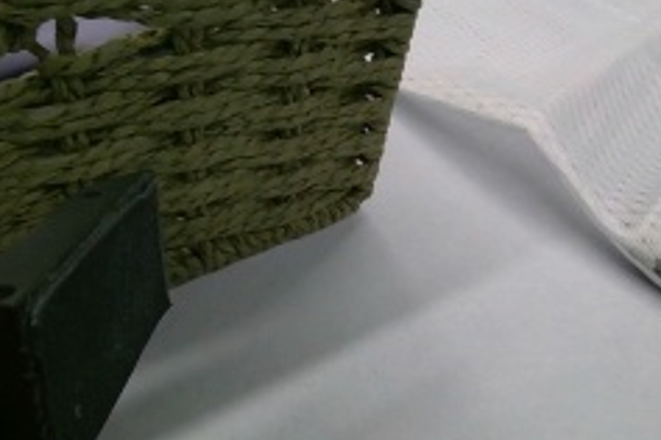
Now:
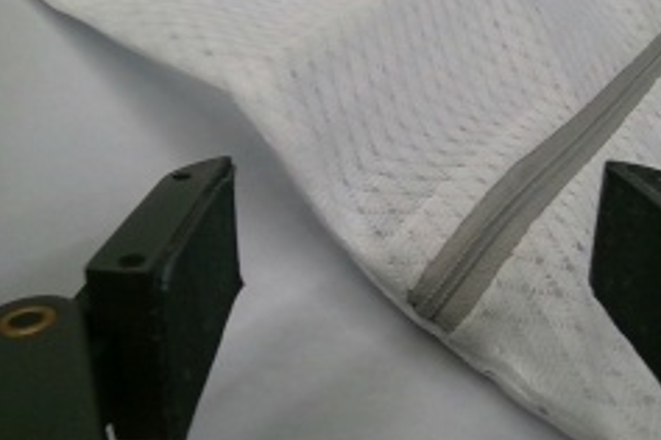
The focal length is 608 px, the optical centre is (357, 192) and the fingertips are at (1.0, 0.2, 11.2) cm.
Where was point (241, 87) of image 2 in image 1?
[531, 126]
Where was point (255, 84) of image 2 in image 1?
[540, 125]
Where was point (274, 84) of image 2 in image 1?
[551, 126]
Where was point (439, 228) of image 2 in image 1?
out of view
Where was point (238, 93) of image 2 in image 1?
[531, 130]
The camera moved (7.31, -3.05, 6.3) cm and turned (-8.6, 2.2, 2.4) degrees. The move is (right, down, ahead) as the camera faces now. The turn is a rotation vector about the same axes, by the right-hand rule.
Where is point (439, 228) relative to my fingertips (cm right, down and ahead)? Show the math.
Same point in image 1: out of view, so can't triangulate
Depth by eye ≈ 14.6 cm
Right of the camera = (x − centre x) × depth ÷ focal length = (439 − 357) × 14.6 ÷ 608 = 2.0 cm
Down from the camera = (y − centre y) × depth ÷ focal length = (228 − 192) × 14.6 ÷ 608 = 0.9 cm
From the fingertips = (right, down, depth) − fingertips = (2.0, 0.9, 14.6) − (1.0, 0.2, 11.2) = (1.0, 0.7, 3.4) cm
Between the fingers? no
